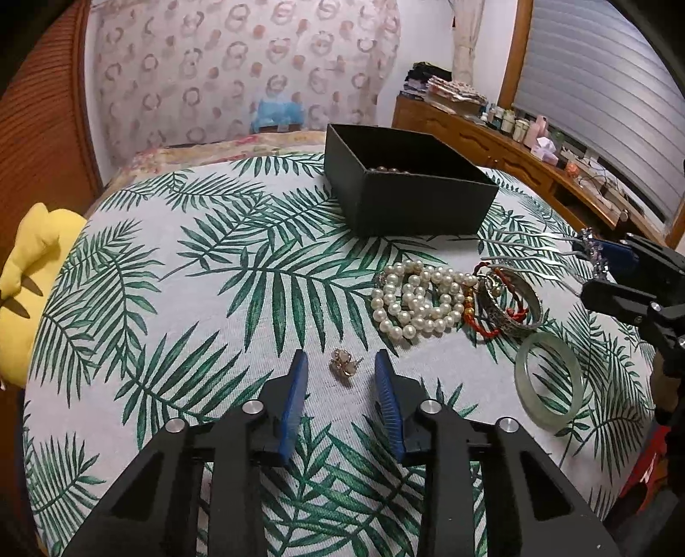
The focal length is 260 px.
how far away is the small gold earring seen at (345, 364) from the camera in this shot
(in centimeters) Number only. 12.3
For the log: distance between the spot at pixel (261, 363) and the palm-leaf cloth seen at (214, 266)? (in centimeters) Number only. 8.2
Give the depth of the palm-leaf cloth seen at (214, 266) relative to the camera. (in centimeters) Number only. 16.7
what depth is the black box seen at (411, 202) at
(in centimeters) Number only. 18.3
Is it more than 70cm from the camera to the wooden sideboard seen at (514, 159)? Yes.
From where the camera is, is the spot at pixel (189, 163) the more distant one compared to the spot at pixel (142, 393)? Yes.
